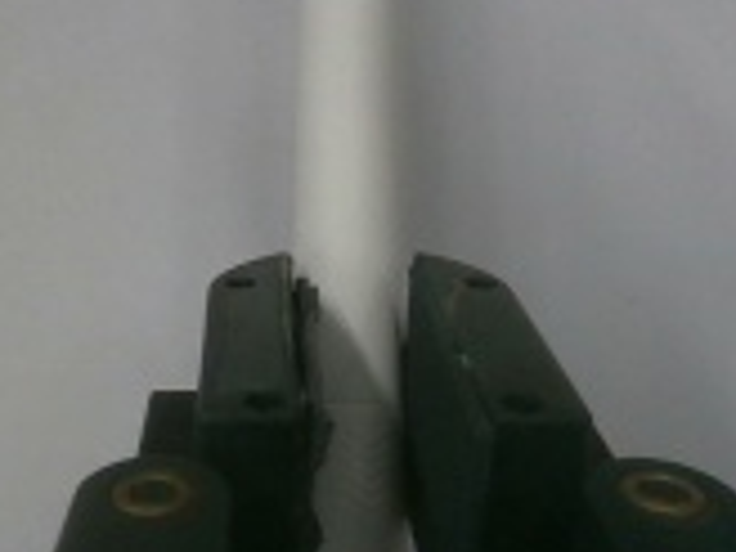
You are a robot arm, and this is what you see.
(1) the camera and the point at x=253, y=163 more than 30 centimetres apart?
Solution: Nope.
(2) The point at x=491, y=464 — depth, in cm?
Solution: The camera is 7.1 centimetres from the point at x=491, y=464.
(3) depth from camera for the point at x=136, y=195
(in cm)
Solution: The point at x=136, y=195 sits about 14.9 centimetres away.
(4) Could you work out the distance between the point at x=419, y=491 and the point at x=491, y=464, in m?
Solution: 0.015 metres or so.
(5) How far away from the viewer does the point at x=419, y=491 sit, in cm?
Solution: Its depth is about 8.5 centimetres.
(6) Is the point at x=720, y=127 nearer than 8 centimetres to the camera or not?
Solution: Nope.
